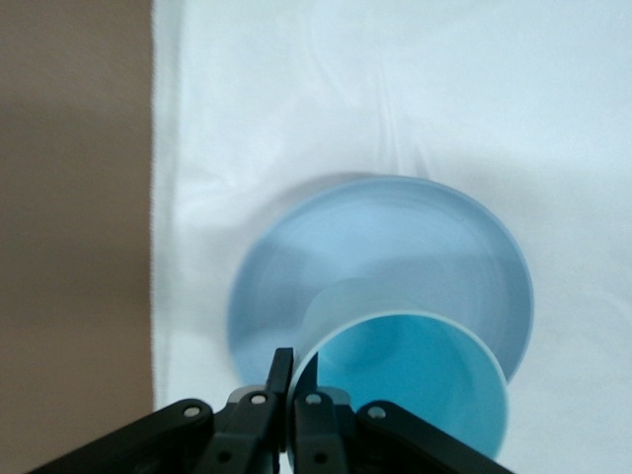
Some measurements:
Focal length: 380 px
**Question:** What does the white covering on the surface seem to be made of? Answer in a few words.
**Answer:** Cloth or fabric

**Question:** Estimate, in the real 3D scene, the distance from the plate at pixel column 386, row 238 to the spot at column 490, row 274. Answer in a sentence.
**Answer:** They're about 7.4 cm apart.

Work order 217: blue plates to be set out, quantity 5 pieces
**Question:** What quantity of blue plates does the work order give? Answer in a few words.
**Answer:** 5 pieces

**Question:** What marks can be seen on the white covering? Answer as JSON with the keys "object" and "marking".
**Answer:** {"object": "white covering", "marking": "faint creases"}

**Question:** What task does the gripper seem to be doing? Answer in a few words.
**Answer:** Moving a cup over a plate

